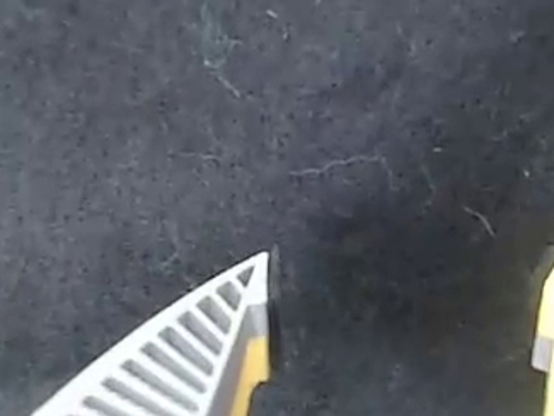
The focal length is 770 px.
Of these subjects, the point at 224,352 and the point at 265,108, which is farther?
the point at 265,108

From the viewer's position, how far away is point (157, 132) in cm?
14.2

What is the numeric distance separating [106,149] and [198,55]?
0.081 feet

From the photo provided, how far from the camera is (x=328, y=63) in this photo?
0.441 feet

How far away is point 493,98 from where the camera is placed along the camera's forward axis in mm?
132

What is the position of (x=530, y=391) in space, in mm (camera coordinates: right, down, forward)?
(47, 33, 142)

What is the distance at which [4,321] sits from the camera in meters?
0.156

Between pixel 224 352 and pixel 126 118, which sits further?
pixel 126 118

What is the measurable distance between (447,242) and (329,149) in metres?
0.027

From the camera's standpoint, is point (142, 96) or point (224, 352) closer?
point (224, 352)

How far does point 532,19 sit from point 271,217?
0.057 m

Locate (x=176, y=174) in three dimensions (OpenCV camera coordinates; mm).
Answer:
(-18, -6, 143)

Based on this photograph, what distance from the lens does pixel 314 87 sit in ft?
0.445

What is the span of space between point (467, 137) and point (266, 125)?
36mm

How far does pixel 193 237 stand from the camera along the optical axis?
14.6 cm

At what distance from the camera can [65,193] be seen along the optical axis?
14.8 centimetres

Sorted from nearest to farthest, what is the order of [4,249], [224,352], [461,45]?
[224,352] → [461,45] → [4,249]

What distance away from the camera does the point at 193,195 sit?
0.144m

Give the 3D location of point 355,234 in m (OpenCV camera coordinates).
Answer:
(0.014, 0.005, 0.141)

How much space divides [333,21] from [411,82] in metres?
0.017

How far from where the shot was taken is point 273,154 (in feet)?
0.459

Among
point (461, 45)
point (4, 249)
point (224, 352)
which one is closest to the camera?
point (224, 352)
